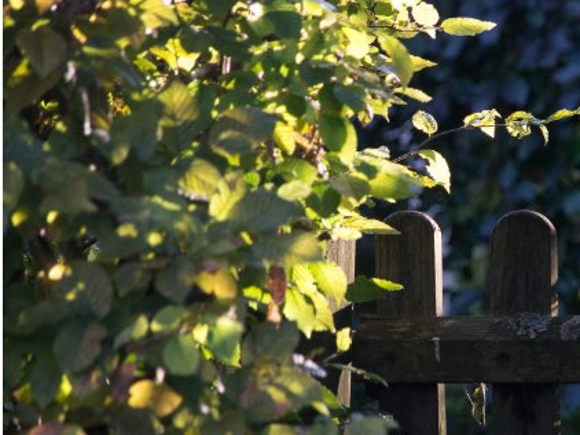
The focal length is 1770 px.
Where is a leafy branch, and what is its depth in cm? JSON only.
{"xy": [492, 123], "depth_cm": 216.8}
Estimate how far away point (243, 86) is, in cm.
191.5
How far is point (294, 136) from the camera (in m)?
1.94
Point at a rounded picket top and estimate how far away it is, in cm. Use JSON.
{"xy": [524, 264], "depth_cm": 238.4}
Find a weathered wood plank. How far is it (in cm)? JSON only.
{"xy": [492, 350], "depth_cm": 235.4}
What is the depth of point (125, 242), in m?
1.72
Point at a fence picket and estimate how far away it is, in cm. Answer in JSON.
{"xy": [341, 314], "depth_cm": 236.9}
